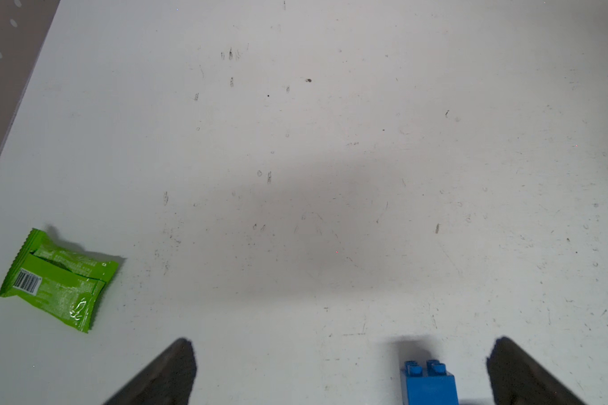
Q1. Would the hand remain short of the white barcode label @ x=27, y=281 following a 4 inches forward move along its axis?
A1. yes

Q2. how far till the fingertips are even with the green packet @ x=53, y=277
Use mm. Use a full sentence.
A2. Depth-wise, along the approach, the green packet @ x=53, y=277 lies in front of the fingers by 125 millimetres.

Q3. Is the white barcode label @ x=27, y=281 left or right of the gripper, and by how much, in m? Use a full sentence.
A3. Lining my fingers up with the white barcode label @ x=27, y=281 takes a sideways move of 0.256 metres to the left.

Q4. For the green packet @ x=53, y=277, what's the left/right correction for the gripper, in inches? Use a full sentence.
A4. To be in line with the green packet @ x=53, y=277, the fingertips should slide 9.2 inches to the left.

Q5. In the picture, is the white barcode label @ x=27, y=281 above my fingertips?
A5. Yes.

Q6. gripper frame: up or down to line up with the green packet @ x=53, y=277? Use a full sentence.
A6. In gripper coordinates, pointing straight at the green packet @ x=53, y=277 requires the gripper to move down.

